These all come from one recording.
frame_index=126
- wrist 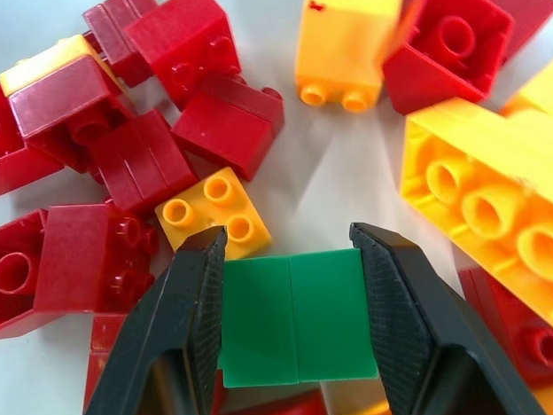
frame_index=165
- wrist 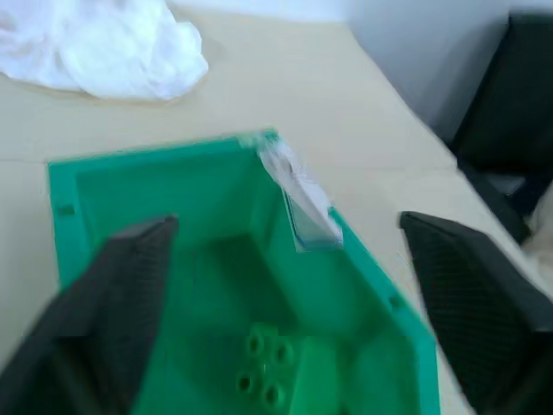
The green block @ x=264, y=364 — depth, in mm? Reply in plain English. Depth: 175 mm.
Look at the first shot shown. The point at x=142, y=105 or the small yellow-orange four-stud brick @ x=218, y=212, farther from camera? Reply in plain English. Probably the point at x=142, y=105.
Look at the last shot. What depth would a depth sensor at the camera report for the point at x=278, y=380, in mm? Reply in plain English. Looks like 167 mm.
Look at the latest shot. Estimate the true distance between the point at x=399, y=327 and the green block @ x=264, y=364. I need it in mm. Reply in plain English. Straight line: 69 mm.
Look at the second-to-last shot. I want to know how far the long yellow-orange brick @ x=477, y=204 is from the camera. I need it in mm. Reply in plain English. Maybe 91 mm.
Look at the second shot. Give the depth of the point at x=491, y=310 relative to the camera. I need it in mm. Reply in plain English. About 63 mm.
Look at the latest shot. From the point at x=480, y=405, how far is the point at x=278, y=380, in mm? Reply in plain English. About 115 mm, straight-line.
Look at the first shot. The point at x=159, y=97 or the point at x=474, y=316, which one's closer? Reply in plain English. The point at x=474, y=316 sits closer.
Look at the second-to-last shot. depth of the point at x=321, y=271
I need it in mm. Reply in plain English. Somewhere near 90 mm.
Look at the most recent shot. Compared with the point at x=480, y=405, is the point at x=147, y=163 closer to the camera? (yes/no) no
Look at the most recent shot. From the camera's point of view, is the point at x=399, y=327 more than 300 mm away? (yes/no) no
